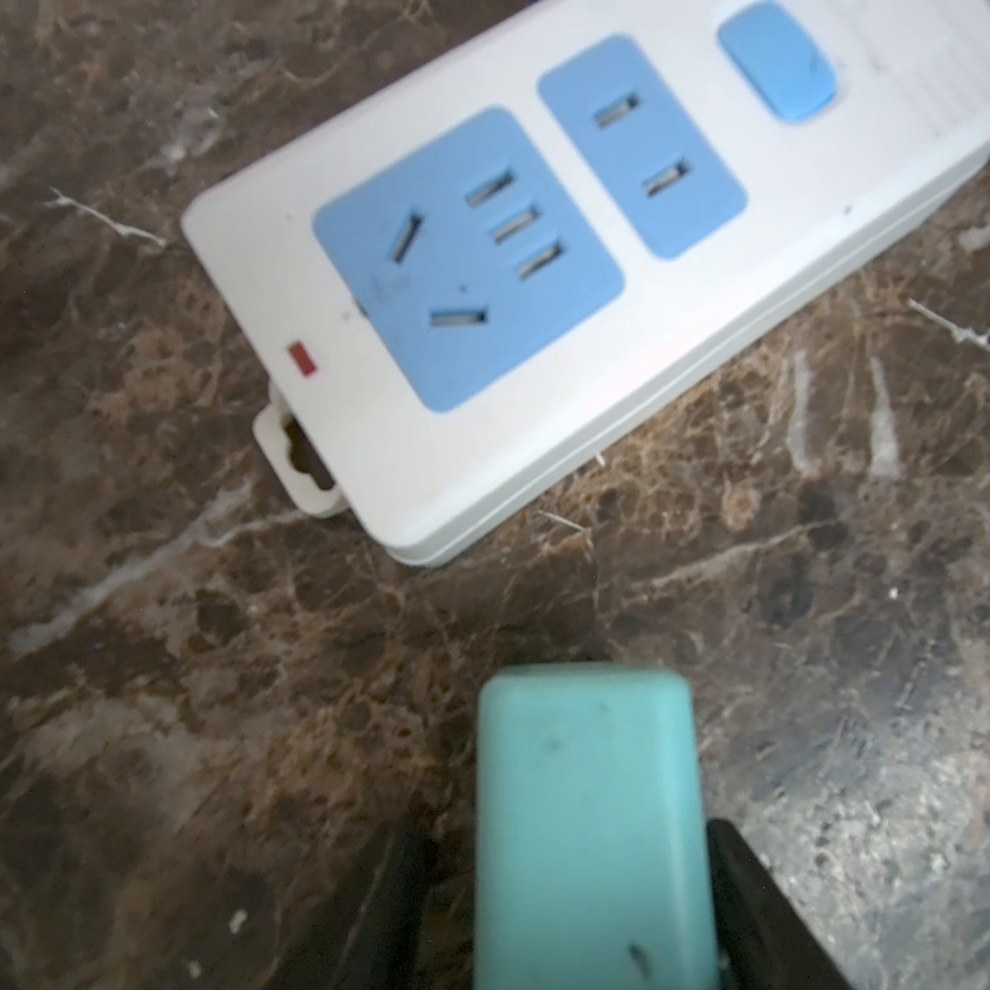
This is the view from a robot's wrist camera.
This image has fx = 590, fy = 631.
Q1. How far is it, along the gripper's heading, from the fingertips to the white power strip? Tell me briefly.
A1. Looks like 3.2 centimeters.

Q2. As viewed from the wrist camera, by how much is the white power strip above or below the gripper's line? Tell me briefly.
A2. Approximately 8.4 centimeters up.

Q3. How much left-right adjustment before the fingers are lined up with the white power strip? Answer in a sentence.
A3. My estimate is 0.2 centimeters to the left.

